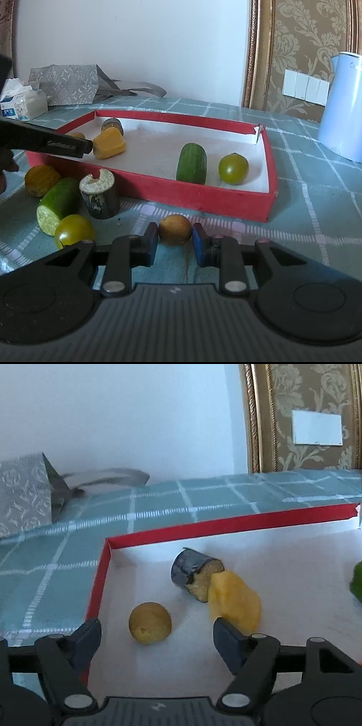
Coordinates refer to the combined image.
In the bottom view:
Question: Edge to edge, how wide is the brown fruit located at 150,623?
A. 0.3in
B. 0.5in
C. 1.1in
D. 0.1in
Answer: C. 1.1in

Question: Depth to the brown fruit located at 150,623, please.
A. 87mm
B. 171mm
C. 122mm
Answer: B. 171mm

